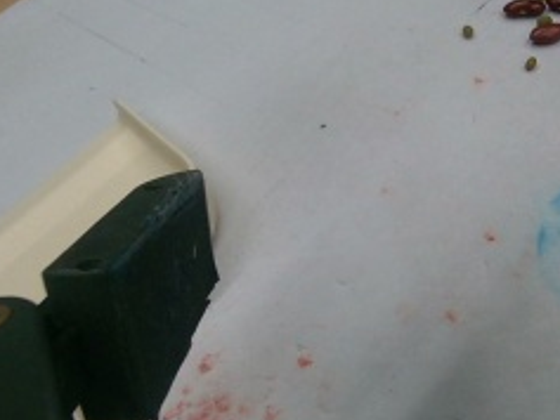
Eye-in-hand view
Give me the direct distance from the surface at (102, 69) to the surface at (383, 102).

16.3 centimeters

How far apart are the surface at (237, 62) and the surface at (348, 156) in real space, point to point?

9.1 centimeters

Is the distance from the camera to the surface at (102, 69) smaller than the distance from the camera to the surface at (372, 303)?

no

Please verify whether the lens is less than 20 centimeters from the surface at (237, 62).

no

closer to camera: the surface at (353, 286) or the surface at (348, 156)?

the surface at (353, 286)

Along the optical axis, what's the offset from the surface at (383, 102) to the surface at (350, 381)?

-6.0 centimeters

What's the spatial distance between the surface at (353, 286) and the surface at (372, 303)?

0.9 centimeters

